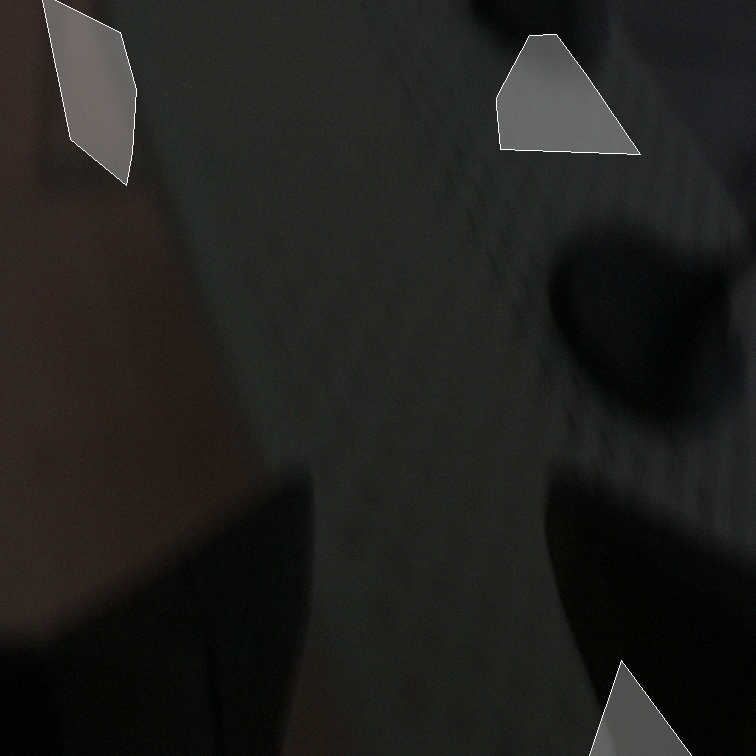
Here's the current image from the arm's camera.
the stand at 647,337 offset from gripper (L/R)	65 mm to the right.
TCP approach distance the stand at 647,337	78 mm.
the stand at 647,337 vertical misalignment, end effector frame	4 mm up.
